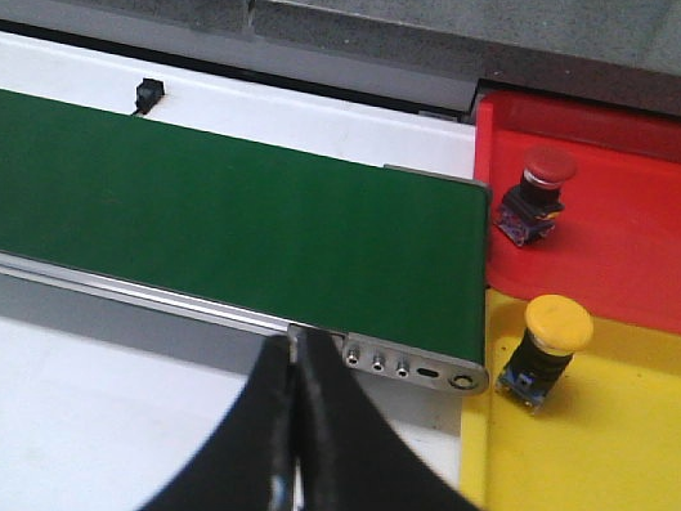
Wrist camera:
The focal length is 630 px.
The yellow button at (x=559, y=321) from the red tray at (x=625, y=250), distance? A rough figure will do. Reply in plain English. ~19 cm
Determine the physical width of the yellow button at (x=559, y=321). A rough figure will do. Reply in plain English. It's about 4 cm across.
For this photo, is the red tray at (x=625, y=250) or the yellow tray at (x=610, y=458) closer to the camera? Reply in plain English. The nearer one is the yellow tray.
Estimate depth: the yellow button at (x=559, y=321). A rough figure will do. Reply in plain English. Around 36 cm.
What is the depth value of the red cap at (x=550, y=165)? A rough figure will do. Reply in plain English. About 46 cm from the camera.
